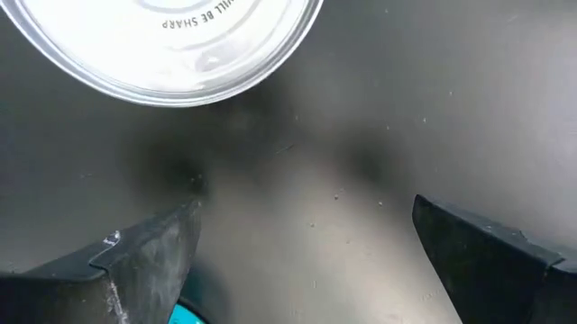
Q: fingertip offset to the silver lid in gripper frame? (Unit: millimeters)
Left by 52 mm / up by 55 mm / forward by 19 mm

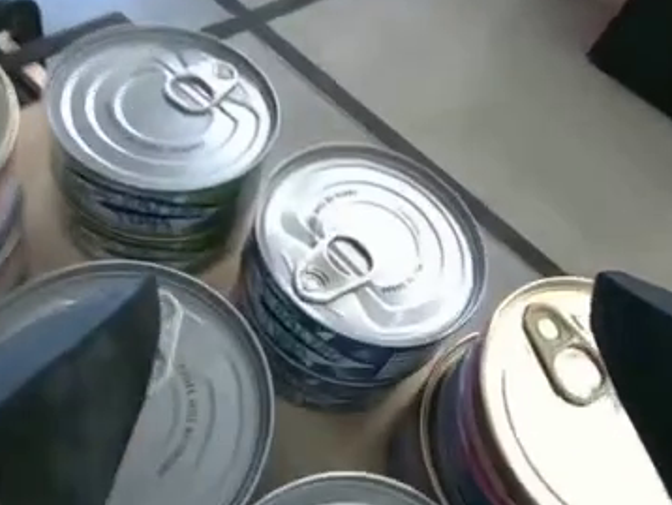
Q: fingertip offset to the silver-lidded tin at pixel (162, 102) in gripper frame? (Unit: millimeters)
Left by 79 mm / up by 9 mm / forward by 142 mm

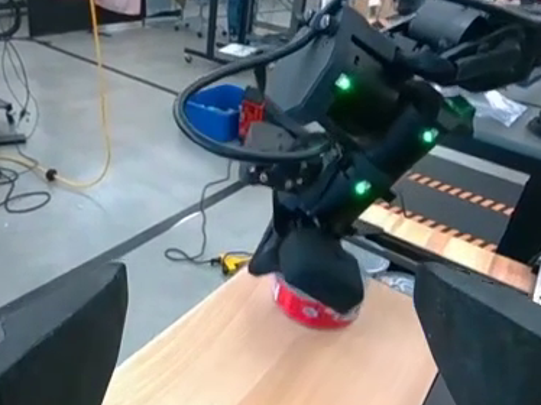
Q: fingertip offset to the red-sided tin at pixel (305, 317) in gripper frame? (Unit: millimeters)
Right by 55 mm / down by 182 mm / forward by 255 mm

